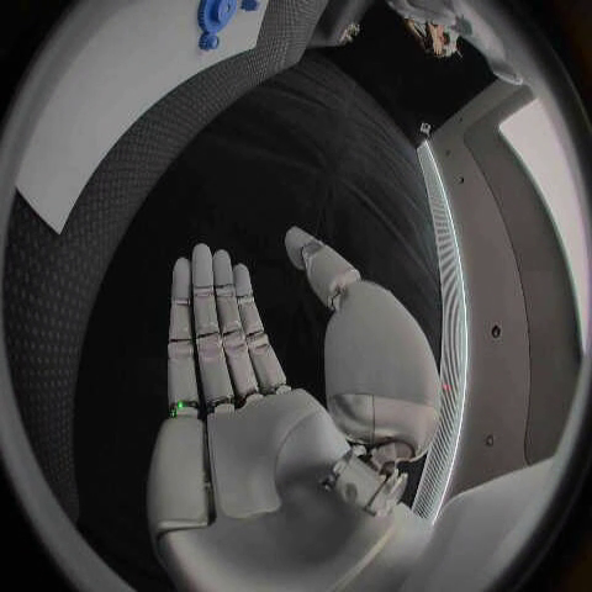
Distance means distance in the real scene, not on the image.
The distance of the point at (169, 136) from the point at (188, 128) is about 4.4 centimeters.
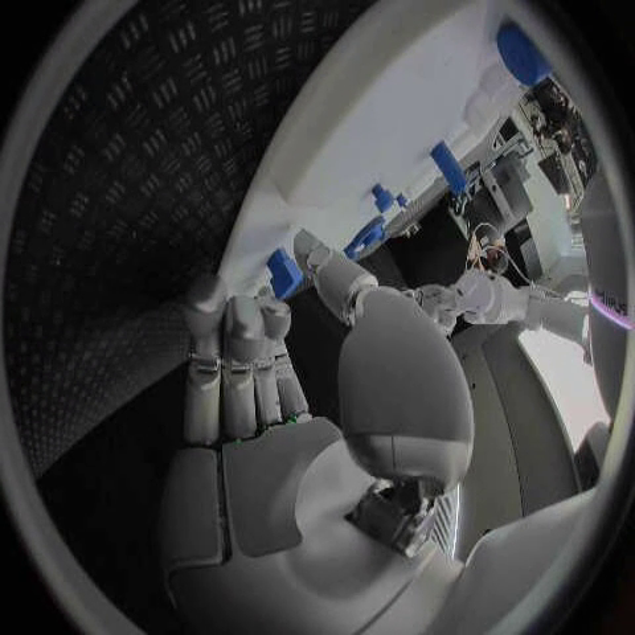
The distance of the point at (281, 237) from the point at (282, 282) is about 2.4 centimeters.
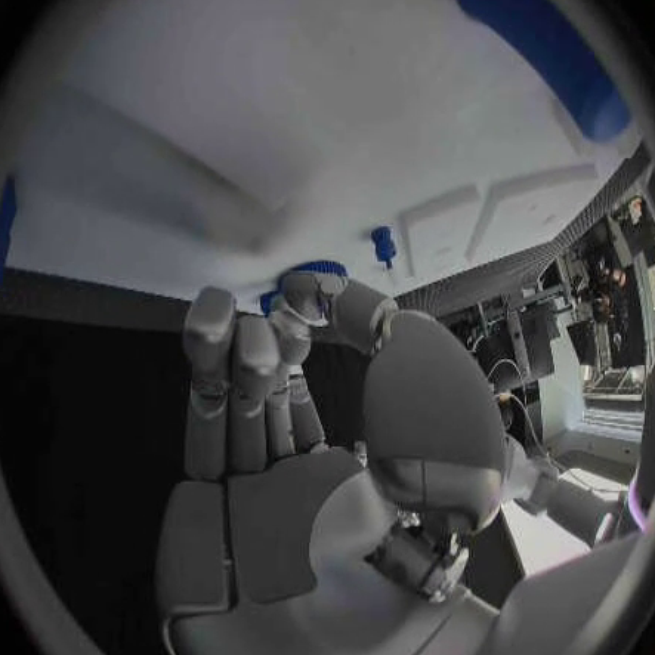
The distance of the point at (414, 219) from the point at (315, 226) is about 5.9 centimeters.
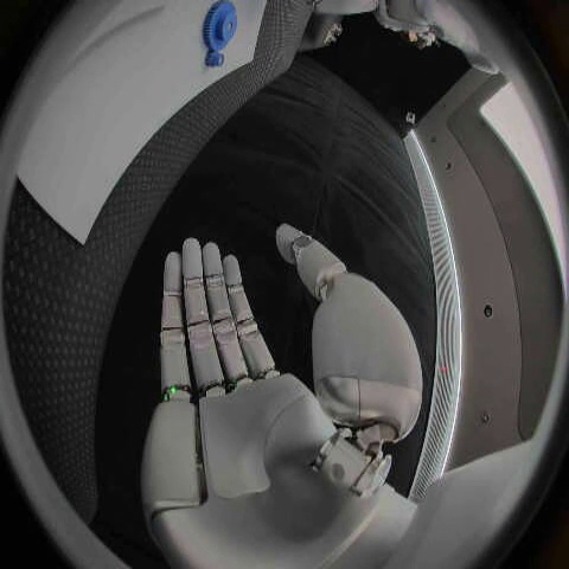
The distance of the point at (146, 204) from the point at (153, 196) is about 1.5 centimeters.
